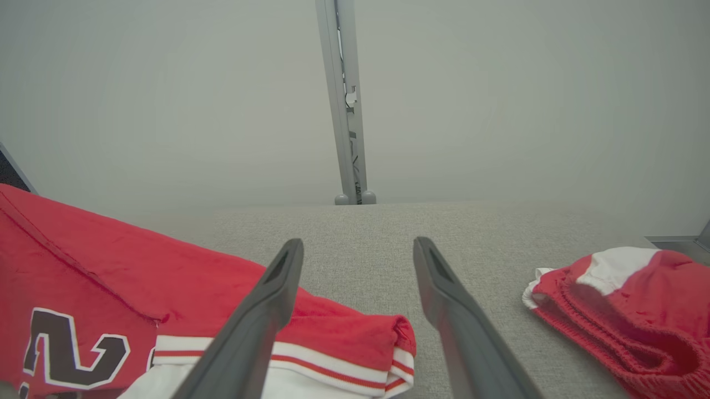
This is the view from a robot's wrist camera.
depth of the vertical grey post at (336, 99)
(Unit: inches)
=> 24.4
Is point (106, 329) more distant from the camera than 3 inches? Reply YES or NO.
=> YES
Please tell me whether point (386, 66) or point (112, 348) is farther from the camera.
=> point (386, 66)
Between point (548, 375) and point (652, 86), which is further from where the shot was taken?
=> point (652, 86)
